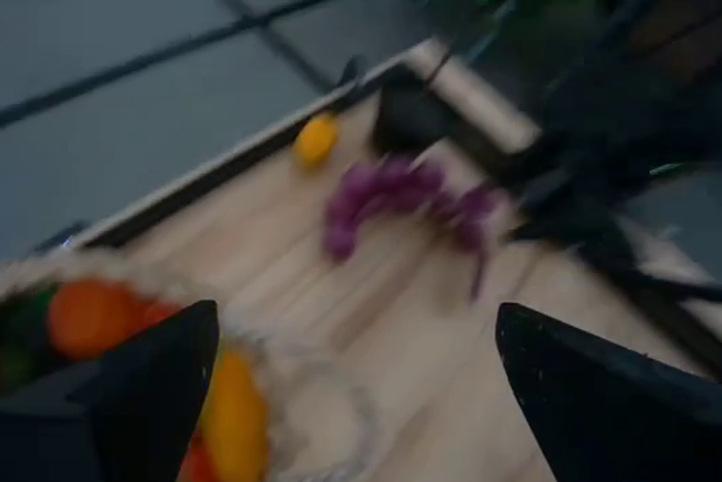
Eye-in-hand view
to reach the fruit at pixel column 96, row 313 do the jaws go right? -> No
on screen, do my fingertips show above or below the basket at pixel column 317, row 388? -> Above
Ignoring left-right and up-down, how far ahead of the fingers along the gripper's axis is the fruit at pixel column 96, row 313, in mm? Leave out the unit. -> 236
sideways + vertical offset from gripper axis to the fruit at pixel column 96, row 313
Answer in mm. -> left 206; down 123
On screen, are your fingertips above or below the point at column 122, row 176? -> Below
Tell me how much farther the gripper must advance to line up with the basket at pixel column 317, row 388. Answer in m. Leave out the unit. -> 0.326
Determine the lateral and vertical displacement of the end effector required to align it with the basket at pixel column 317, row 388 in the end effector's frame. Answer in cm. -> left 2.0; down 26.7
